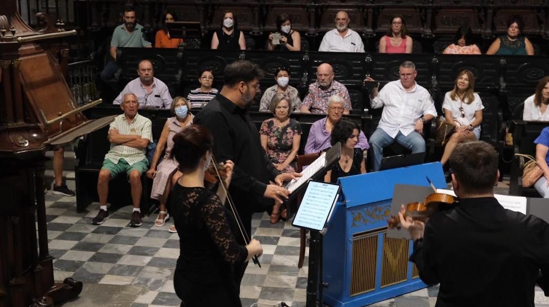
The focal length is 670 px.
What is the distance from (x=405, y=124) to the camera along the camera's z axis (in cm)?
728

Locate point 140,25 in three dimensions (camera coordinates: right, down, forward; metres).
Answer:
(-1.89, -1.81, 9.52)

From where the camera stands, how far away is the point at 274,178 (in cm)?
417

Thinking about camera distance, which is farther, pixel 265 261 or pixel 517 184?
pixel 517 184

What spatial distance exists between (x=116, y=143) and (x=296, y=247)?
2.13m

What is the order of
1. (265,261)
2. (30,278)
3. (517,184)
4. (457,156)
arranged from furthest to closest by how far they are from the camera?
(517,184) > (265,261) > (30,278) > (457,156)

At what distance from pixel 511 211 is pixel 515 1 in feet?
28.0

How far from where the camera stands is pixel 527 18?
1021 cm

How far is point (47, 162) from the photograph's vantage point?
8236 mm

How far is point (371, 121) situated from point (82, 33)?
5459mm

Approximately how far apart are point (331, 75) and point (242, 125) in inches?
150

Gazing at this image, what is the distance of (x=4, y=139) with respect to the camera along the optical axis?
3.65m

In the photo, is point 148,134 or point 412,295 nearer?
point 412,295

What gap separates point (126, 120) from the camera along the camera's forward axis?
6786 millimetres

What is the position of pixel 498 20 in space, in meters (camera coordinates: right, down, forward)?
(3.39, -2.01, 10.27)

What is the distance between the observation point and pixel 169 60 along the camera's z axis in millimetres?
8543

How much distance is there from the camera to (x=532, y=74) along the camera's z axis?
8.21m

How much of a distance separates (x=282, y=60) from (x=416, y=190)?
5.63 meters

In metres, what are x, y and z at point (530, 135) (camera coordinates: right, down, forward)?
(2.57, -0.18, 6.83)

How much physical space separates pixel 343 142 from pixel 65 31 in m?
2.41

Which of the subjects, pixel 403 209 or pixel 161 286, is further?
pixel 161 286

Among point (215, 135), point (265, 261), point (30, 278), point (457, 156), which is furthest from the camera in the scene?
point (265, 261)

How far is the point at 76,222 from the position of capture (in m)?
6.54
